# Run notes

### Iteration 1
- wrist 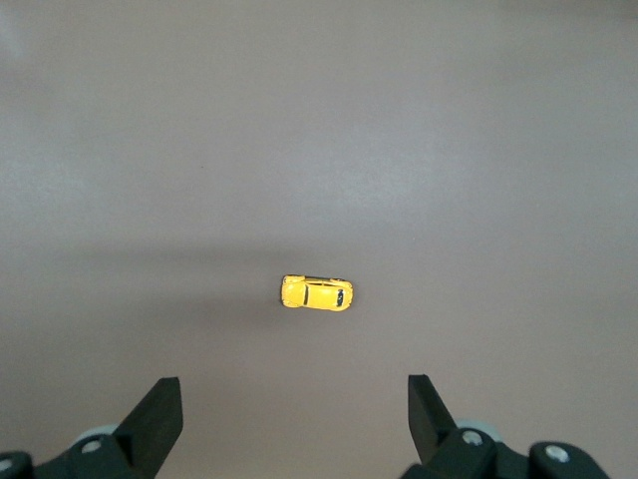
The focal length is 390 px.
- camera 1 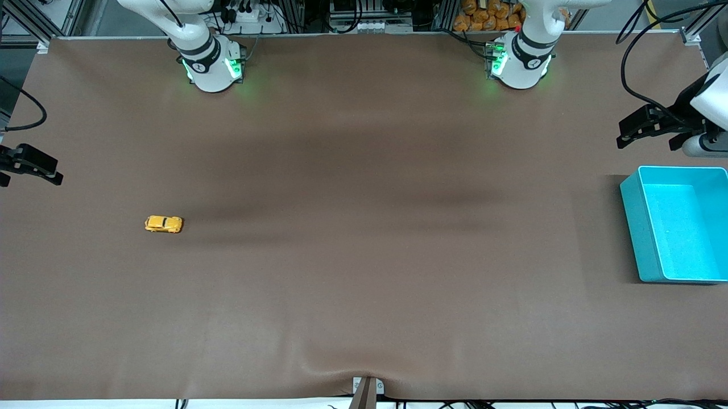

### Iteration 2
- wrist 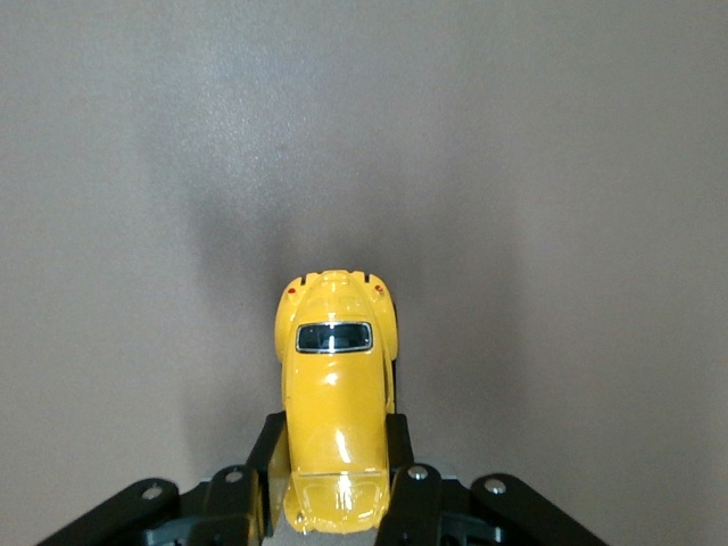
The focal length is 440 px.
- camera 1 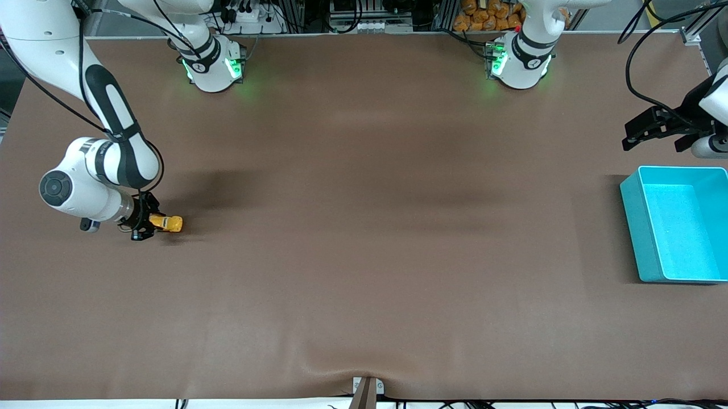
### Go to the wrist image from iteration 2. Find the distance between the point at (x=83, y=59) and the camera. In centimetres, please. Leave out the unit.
16

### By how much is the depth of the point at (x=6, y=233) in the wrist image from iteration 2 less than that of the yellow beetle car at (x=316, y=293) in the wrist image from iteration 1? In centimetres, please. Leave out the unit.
40

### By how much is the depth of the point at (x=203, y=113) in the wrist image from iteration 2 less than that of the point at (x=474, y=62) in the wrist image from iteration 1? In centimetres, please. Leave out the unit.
40

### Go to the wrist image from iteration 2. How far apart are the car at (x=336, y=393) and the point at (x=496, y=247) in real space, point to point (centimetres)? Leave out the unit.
9

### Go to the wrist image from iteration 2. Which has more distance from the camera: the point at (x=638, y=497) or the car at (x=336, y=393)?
point at (x=638, y=497)

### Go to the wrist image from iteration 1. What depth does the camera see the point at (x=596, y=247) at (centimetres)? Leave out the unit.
60

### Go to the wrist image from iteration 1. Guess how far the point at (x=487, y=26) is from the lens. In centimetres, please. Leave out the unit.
57

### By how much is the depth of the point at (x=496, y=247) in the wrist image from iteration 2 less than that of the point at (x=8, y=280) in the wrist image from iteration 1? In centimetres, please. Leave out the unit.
40

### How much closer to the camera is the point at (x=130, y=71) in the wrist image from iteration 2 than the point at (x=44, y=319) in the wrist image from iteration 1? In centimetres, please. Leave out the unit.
43

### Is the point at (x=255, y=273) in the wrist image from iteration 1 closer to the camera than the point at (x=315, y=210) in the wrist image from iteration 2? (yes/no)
No.

